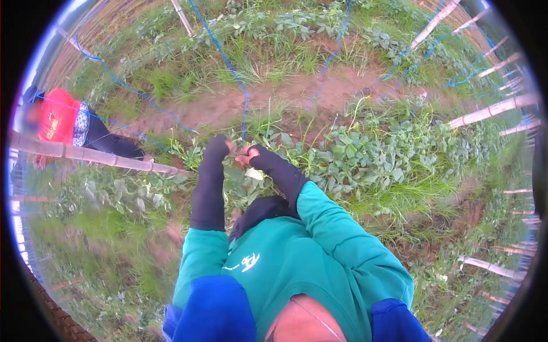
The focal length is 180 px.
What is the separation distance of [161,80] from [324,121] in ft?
4.76

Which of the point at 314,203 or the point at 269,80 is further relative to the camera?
the point at 269,80

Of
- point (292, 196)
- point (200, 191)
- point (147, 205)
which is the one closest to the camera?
point (200, 191)

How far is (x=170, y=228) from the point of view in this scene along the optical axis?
49.12 inches

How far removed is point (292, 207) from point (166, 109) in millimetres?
1555

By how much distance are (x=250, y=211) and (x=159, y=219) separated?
114.0 cm

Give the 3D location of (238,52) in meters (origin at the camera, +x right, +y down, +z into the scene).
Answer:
(-0.334, -1.031, 1.187)

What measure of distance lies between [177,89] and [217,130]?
2.059 ft

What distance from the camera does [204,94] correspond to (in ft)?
4.38

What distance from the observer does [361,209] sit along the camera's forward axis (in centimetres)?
114.7

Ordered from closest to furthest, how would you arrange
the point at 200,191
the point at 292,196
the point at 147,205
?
the point at 200,191 < the point at 292,196 < the point at 147,205

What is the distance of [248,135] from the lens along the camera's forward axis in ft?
3.95

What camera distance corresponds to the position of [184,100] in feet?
4.28

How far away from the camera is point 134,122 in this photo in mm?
1311

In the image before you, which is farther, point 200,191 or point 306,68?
point 306,68

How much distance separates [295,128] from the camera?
1.27 meters

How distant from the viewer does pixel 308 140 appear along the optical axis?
3.993 feet

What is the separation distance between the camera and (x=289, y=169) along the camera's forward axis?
0.44m

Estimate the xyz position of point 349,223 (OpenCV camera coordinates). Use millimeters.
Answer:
(141, 97, 319)

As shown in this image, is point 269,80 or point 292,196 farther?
point 269,80

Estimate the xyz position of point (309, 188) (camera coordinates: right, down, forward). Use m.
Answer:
(0.072, 0.030, 0.401)

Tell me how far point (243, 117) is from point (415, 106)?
1465mm

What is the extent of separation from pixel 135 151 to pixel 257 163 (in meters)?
1.27
